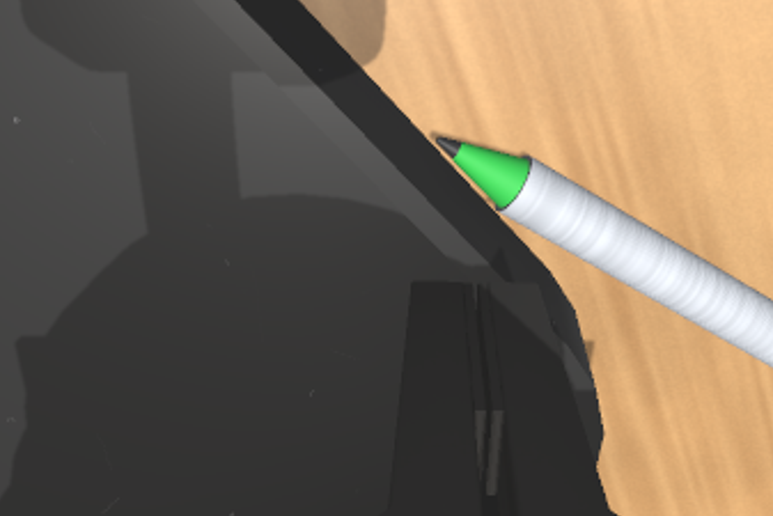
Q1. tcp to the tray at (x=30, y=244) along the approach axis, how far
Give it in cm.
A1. 2.8 cm in the pointing direction.

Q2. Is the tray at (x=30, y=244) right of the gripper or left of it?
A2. Left, as far as I can tell.

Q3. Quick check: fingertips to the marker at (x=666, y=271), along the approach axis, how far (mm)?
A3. Roughly 20 mm.

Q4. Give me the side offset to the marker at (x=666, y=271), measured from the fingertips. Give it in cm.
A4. 3.6 cm right, roughly.

